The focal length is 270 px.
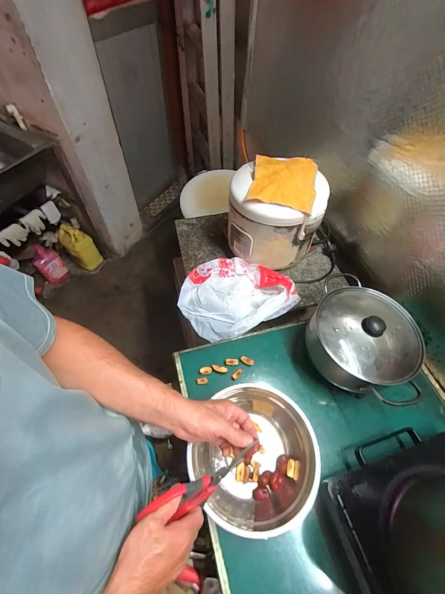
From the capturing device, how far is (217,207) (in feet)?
3.98

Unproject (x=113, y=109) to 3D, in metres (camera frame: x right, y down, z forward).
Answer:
(-0.583, -1.001, 1.421)

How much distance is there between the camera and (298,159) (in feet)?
2.34

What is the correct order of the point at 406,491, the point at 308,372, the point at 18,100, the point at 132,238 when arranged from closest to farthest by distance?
the point at 406,491 < the point at 308,372 < the point at 18,100 < the point at 132,238

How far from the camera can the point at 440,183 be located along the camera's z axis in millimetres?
547

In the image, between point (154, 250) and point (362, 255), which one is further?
point (154, 250)

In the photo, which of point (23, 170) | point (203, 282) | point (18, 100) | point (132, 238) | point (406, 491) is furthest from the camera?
point (132, 238)

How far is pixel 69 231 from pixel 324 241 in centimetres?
148.3

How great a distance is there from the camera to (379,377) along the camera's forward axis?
0.51m

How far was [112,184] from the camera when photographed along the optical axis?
153.4 centimetres

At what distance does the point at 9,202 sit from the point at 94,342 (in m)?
1.57

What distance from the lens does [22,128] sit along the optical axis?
1.31 meters

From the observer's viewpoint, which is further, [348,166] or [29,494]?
[348,166]

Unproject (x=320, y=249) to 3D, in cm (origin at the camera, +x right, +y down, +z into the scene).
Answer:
(32.7, -15.8, 89.0)

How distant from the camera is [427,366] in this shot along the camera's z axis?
2.184 feet

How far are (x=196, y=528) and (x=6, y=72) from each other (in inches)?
65.39

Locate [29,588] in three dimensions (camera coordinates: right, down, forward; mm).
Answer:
(-150, 226, 206)

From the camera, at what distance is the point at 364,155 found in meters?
0.75

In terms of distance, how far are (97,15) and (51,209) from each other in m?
0.97

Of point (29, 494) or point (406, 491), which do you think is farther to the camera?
point (406, 491)

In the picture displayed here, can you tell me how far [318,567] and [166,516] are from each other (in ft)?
1.03

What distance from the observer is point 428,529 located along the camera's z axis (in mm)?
405

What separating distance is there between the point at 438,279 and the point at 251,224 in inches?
17.69
